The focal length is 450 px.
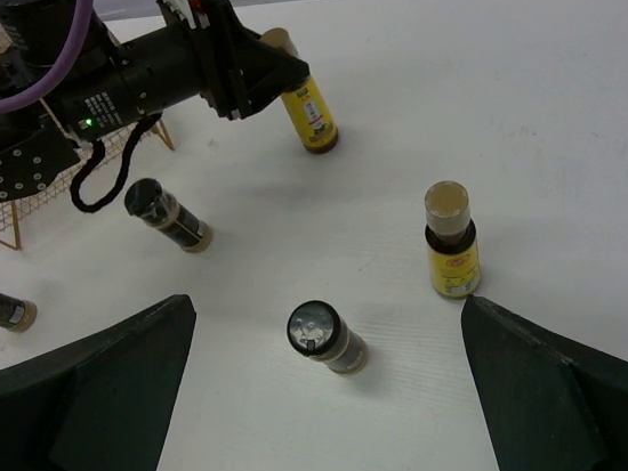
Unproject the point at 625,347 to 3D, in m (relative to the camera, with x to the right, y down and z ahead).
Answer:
(0.247, 0.089, 0.346)

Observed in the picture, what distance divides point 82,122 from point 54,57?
0.163ft

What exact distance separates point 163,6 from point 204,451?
38.5 centimetres

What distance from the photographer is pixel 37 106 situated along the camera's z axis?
0.317 m

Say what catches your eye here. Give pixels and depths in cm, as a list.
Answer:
- dark black-capped jar (327, 335): 32.0 cm
- bottle (308, 110): 46.7 cm

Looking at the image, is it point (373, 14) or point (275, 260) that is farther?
point (373, 14)

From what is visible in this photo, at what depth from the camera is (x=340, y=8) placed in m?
0.621

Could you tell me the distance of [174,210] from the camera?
1.487 feet

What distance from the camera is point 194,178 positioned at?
0.567 m

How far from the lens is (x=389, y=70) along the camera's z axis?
1.787ft

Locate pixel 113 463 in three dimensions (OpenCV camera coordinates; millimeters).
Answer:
(-43, 49, 96)

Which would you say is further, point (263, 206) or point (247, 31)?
point (263, 206)

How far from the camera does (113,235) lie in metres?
0.568

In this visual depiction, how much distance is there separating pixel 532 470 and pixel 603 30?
1.777 feet

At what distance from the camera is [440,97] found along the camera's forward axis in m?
0.505

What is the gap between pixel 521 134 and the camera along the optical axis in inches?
17.89

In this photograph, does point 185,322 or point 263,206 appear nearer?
point 185,322

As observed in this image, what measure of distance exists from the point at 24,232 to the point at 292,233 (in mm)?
400
